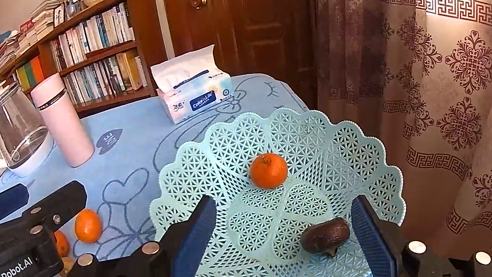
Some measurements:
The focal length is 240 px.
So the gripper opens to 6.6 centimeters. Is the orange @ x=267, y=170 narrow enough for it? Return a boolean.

true

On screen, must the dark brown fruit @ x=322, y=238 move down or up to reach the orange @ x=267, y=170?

up

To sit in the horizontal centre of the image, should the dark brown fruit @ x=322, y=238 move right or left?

left

